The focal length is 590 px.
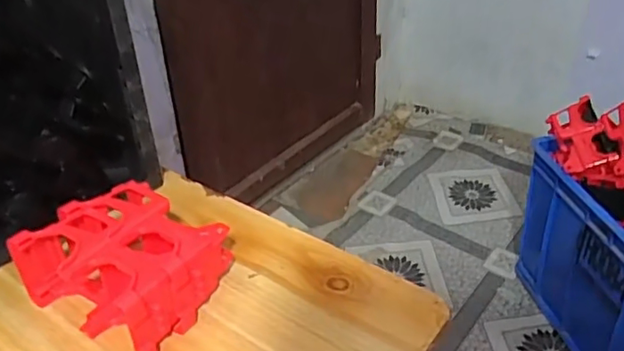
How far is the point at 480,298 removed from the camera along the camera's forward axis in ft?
4.20

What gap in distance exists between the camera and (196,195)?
27.23 inches

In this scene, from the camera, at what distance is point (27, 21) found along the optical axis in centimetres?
74.2

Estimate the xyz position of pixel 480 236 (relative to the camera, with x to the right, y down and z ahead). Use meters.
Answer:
(0.426, 0.154, 1.463)

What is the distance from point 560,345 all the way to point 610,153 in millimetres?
404

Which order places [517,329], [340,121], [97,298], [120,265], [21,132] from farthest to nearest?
[340,121] > [517,329] > [21,132] > [97,298] > [120,265]

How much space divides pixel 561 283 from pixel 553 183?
0.733 ft

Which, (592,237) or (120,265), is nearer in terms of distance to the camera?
(120,265)

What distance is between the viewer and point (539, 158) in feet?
3.79

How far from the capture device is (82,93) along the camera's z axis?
628 mm

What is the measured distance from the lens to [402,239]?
1.42m

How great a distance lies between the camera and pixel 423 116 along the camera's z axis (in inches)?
74.74

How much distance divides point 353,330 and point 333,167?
3.946ft

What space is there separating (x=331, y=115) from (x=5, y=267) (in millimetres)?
1205

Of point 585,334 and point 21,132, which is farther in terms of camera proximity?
point 585,334

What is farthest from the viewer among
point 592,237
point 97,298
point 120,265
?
point 592,237

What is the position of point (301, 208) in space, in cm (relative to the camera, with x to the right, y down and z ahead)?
(-2.6, 8.6, 155.9)

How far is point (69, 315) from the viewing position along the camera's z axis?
0.55m

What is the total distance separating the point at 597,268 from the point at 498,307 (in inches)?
11.17

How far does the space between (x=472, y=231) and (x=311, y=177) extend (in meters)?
0.46

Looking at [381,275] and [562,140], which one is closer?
[381,275]

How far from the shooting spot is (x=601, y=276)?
1020 millimetres

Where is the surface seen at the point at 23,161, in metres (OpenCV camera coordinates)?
(-0.291, -0.014, 0.606)
